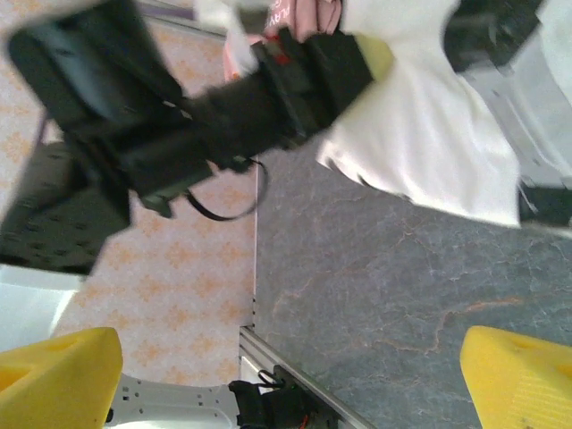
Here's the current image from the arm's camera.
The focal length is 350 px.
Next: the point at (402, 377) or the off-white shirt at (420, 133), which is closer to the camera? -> the off-white shirt at (420, 133)
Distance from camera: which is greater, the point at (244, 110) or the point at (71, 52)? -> the point at (244, 110)
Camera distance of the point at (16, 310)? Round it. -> 0.24 meters
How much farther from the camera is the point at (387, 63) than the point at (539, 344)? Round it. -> 0.18 meters
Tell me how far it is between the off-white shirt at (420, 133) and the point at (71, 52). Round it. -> 0.23 meters
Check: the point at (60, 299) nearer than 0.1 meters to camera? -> no
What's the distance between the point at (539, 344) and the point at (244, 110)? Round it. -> 0.19 meters
